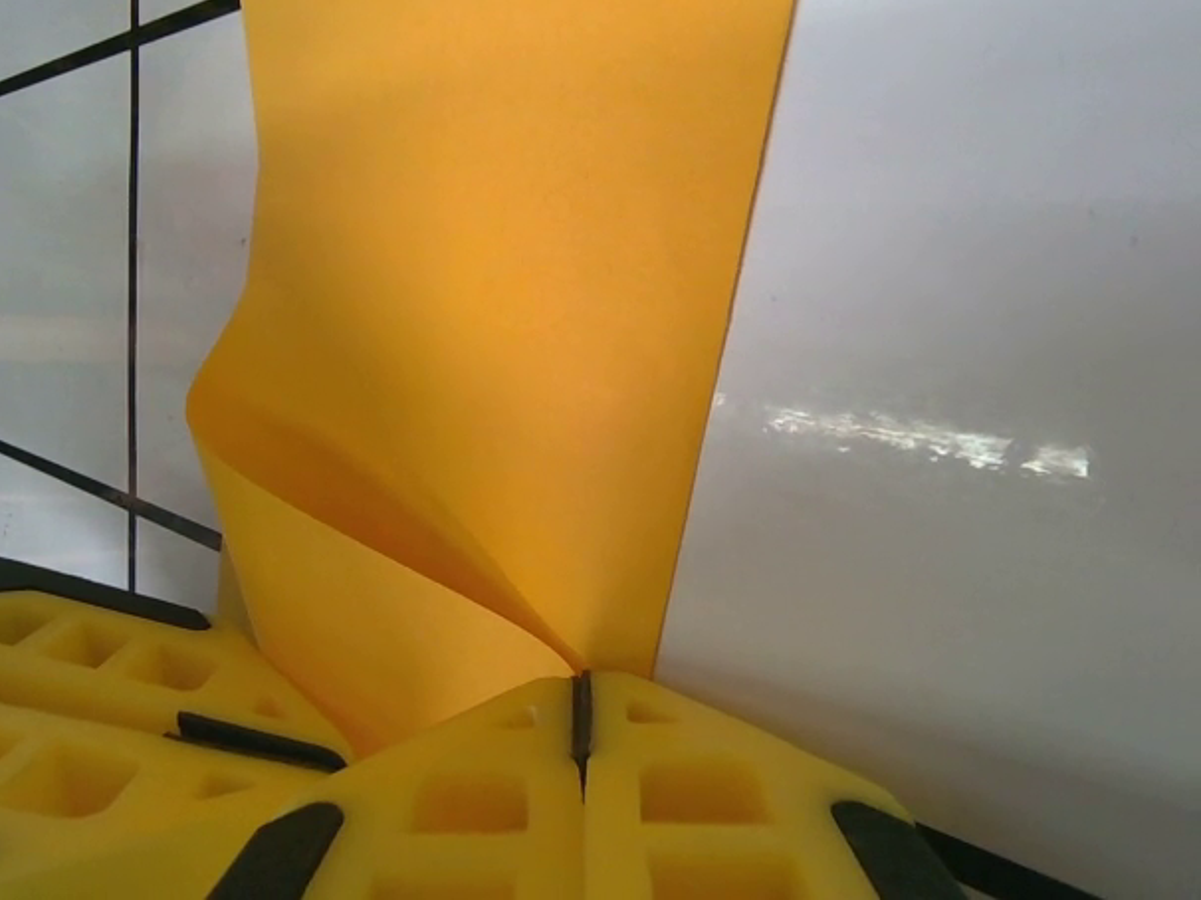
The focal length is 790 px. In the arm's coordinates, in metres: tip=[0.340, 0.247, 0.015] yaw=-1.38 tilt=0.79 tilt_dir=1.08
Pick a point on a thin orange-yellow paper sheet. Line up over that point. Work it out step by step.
Thin orange-yellow paper sheet: pixel (450, 399)
Where the gripper would land: (604, 711)
Gap right in the picture ~ -0.022 m
Gap up in the picture ~ 0.039 m
Picture right, in the arm's axes = (cos(yaw), sin(yaw)) = (cos(-1.38), sin(-1.38)) = (0.190, -0.982)
Picture up, in the arm's axes = (-sin(yaw), cos(yaw)) = (0.982, 0.190)
Move = gap right * picture right + gap up * picture up = -0.022 * (0.190, -0.982) + 0.039 * (0.982, 0.190) = (0.034, 0.029) m
Goal = tip + move = (0.340, 0.247) + (0.034, 0.029) = (0.374, 0.276) m
Length of the move = sqrt(0.034**2 + 0.029**2) = 0.045 m
Already lined up (within 0.02 m)? 0.045 >= 0.02, so no
